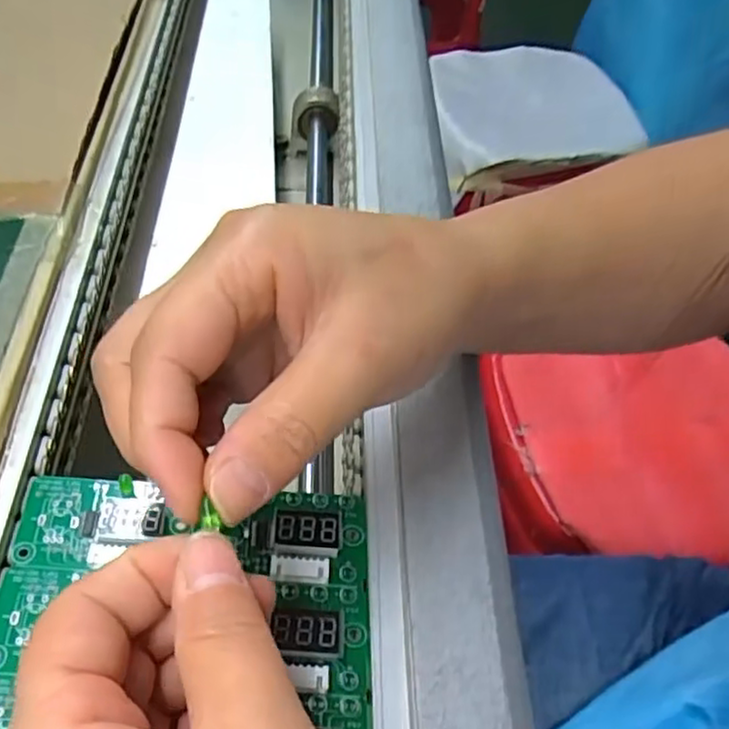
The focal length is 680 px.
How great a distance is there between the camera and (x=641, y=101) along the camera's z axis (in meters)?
1.087

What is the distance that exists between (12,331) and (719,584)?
0.418 metres

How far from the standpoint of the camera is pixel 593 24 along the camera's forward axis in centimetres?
106.7

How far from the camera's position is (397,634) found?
21.5 cm

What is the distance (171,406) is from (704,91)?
37.51 inches

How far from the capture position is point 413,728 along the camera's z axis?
0.637 ft

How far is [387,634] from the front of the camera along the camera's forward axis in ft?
0.711

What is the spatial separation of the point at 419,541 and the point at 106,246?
0.700 ft

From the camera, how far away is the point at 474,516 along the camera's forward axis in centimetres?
24.5

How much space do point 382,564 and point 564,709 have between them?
19.8cm

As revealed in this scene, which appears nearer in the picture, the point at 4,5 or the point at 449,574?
the point at 449,574

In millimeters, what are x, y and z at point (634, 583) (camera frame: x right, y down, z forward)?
(159, 135, 427)

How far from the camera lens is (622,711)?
344mm

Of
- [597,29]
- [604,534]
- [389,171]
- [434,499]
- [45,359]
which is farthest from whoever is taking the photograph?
[597,29]

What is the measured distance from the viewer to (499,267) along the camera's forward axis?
218mm

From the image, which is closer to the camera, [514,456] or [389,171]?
[389,171]

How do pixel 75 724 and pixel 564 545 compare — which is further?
pixel 564 545

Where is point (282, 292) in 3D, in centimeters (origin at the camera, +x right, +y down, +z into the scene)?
(-2.2, -1.7, 17.7)

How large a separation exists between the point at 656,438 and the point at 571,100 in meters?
0.594

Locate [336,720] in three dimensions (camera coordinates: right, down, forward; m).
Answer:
(-0.009, 0.111, 0.201)

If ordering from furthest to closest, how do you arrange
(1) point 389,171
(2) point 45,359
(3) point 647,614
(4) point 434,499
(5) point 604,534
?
1. (5) point 604,534
2. (3) point 647,614
3. (1) point 389,171
4. (2) point 45,359
5. (4) point 434,499

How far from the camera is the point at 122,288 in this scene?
1.217 ft

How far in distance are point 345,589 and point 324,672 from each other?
0.032m
